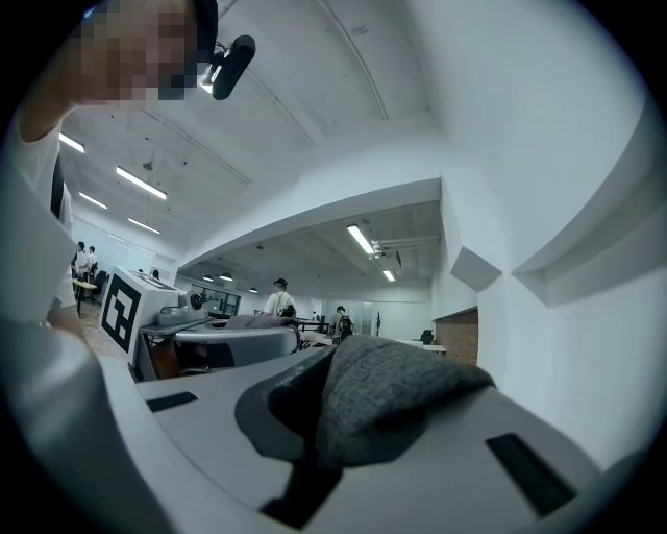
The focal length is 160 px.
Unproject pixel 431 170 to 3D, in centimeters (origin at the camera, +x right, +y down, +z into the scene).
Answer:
(67.0, -68.5, 88.9)

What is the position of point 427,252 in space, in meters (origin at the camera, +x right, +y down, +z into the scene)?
(2.608, -0.457, 4.071)

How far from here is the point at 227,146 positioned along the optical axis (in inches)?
74.72

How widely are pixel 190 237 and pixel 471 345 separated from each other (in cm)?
754.0

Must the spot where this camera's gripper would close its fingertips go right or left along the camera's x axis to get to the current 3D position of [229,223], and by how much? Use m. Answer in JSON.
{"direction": "left", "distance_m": 1.946}

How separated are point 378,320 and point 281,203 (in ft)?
16.847

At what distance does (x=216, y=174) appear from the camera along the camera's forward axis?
246.6cm

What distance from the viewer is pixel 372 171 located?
1159mm

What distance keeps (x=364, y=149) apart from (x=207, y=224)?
14.045 feet

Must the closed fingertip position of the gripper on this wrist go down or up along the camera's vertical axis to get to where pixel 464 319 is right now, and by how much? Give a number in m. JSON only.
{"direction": "down", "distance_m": 0.620}

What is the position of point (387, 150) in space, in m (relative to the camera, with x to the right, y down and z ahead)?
(0.453, -1.039, 1.156)

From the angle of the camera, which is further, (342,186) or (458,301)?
(458,301)

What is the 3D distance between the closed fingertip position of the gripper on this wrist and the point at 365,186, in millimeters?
1277

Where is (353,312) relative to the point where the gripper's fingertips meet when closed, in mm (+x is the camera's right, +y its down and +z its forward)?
(674, 1522, 5481)

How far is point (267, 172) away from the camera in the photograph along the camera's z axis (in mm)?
2339

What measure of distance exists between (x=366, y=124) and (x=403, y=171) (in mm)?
1062

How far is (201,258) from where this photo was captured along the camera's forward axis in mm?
3414

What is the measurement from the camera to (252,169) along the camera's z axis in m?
2.392

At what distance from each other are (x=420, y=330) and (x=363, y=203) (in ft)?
18.705

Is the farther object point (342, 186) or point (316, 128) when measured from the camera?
point (316, 128)

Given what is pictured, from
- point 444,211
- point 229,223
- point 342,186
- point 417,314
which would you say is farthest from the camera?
point 417,314

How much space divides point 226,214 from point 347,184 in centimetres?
287.7

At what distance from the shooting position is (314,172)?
1595 millimetres

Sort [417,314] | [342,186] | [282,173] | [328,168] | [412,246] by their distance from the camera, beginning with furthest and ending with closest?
[417,314], [412,246], [282,173], [328,168], [342,186]

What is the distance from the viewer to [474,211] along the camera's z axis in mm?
592

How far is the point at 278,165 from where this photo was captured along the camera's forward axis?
2187 mm

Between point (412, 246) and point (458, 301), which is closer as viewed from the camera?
point (458, 301)
